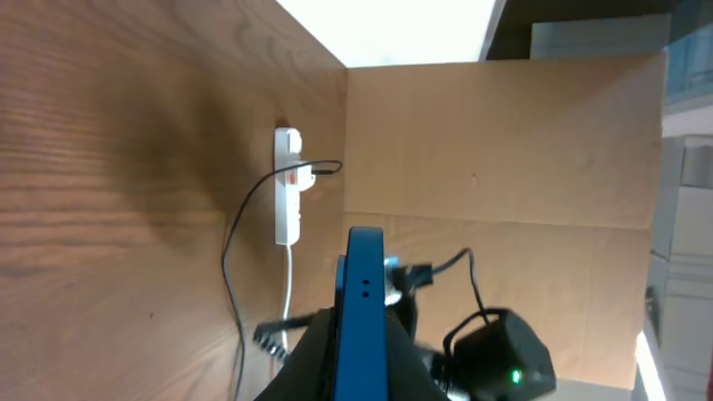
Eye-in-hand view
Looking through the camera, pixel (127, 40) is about 13.0 inches away.
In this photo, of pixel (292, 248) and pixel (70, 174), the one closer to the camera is pixel (70, 174).
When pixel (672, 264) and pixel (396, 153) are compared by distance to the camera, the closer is pixel (396, 153).
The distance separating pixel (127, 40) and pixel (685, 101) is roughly 144.6 inches.
